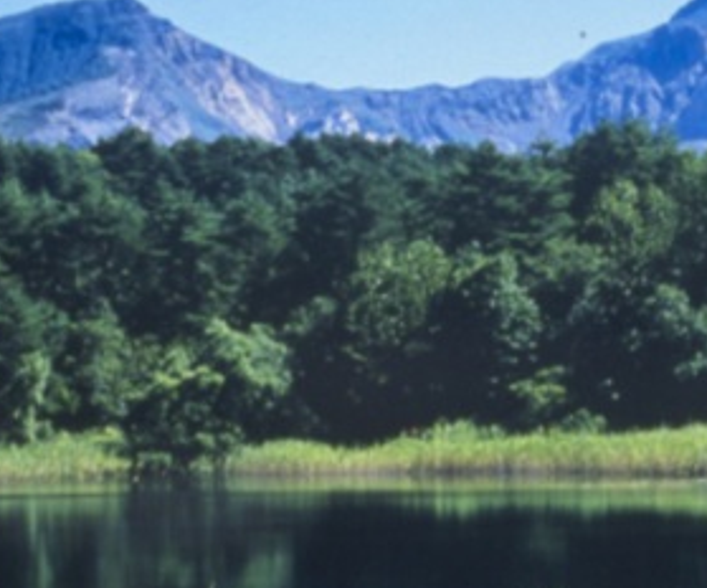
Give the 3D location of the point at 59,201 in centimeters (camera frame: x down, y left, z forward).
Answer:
(-359, 1149, 7356)

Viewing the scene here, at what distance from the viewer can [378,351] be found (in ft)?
190

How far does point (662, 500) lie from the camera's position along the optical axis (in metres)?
31.9

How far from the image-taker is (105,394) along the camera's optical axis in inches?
2433

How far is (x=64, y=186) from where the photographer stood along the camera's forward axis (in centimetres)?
7784

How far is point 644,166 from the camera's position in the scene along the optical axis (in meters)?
67.5

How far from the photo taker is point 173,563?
2110cm

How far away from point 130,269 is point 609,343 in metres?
21.2

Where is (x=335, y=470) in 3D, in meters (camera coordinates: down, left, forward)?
(4.82, 0.49, 50.61)

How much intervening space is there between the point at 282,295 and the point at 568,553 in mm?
44893

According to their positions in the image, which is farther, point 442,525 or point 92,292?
point 92,292

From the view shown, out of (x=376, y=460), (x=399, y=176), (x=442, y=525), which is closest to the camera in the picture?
(x=442, y=525)

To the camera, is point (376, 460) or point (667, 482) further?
point (376, 460)

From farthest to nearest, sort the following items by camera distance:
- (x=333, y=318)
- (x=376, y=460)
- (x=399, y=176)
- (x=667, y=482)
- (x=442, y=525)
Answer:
1. (x=399, y=176)
2. (x=333, y=318)
3. (x=376, y=460)
4. (x=667, y=482)
5. (x=442, y=525)

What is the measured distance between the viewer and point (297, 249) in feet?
213

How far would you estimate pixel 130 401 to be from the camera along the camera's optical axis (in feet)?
171

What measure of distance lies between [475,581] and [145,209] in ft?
200

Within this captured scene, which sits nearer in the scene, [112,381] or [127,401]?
[127,401]

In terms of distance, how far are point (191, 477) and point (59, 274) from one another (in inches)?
789

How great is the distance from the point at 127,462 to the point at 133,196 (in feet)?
96.6

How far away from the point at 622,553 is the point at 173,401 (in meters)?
32.0

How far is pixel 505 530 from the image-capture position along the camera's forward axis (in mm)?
24999

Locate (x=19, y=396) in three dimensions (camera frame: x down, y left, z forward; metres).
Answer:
(3.35, 10.86, 60.60)
